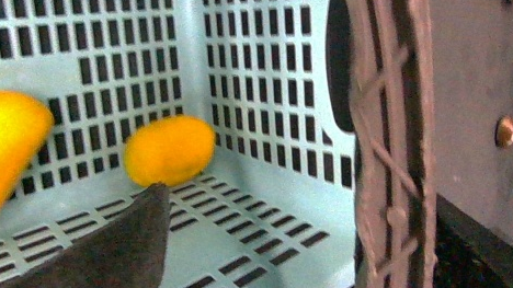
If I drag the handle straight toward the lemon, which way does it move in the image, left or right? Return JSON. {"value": "left"}
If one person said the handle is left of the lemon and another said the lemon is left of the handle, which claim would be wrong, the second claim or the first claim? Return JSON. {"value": "the first claim"}
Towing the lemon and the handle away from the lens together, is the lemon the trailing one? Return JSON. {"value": "no"}
